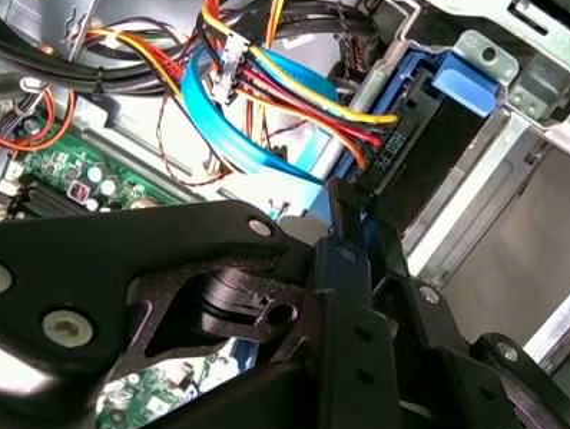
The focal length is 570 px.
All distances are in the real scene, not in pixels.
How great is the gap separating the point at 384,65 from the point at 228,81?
0.150 feet

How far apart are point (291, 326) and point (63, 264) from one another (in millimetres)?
50

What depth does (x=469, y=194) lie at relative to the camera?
0.160 m

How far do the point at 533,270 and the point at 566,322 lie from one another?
0.272 ft

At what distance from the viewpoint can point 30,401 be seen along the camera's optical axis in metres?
0.067

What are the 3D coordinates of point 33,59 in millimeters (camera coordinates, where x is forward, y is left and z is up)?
(249, 105, 65)

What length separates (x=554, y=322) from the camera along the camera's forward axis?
6.01 inches

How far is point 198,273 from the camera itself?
101 millimetres

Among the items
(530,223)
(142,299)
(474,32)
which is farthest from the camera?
(530,223)

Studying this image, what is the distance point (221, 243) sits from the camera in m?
0.103

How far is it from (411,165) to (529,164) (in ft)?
0.555

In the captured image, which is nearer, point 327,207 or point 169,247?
point 169,247

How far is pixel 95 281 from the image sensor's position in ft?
0.262

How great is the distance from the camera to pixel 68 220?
0.090 m

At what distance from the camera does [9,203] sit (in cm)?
31.6

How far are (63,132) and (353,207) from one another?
0.220 meters

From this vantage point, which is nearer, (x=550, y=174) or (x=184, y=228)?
(x=184, y=228)

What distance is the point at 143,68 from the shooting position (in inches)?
10.65

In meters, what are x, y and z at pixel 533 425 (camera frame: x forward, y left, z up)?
(0.103, -0.048, -0.040)

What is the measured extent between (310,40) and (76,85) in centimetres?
11.7

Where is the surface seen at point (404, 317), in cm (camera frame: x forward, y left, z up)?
(11.7, -2.5, -2.2)

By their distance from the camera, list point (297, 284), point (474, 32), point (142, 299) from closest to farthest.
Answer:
point (142, 299)
point (297, 284)
point (474, 32)

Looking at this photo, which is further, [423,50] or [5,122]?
[5,122]
